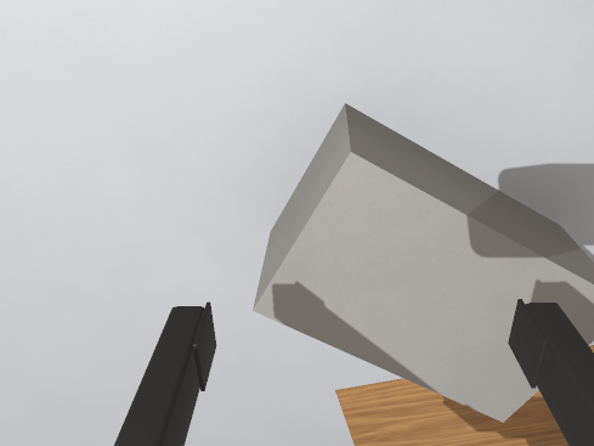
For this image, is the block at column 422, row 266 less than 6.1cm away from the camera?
nope
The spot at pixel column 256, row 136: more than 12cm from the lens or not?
yep
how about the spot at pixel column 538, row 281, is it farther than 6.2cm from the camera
yep
